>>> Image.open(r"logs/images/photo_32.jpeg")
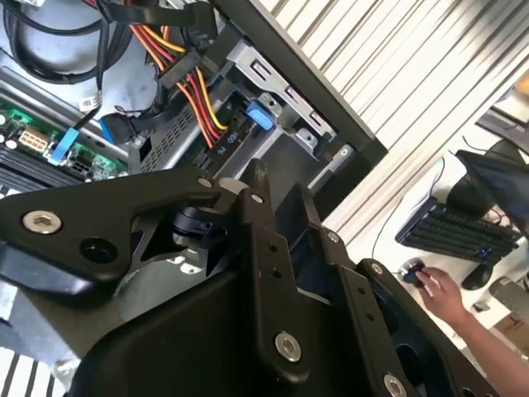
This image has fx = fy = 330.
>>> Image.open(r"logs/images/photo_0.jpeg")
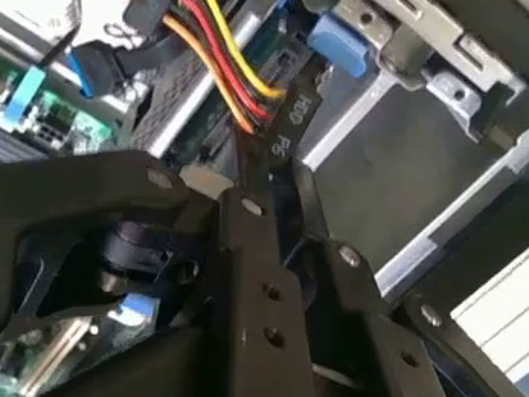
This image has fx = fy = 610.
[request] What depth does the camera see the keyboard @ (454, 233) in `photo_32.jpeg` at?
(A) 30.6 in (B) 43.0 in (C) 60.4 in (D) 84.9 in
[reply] (A) 30.6 in
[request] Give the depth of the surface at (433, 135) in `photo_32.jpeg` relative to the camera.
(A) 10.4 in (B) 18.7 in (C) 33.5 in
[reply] (B) 18.7 in
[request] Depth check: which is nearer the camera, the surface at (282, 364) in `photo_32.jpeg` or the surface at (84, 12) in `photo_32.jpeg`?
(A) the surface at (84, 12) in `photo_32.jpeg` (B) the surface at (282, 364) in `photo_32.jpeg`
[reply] (B) the surface at (282, 364) in `photo_32.jpeg`
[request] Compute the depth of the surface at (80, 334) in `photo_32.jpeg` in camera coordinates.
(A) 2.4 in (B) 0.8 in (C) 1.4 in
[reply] (A) 2.4 in
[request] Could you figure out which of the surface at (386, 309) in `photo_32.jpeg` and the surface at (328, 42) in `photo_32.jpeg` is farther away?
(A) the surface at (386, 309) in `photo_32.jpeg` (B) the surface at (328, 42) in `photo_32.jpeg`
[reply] (B) the surface at (328, 42) in `photo_32.jpeg`
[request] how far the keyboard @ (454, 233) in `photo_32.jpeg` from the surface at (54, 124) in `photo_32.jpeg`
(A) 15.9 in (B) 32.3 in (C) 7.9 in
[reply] (B) 32.3 in
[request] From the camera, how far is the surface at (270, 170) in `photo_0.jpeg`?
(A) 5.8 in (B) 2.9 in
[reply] (A) 5.8 in
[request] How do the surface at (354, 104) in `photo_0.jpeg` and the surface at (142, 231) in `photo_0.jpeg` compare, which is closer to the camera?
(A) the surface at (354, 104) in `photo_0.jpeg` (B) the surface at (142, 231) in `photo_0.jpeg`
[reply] (B) the surface at (142, 231) in `photo_0.jpeg`
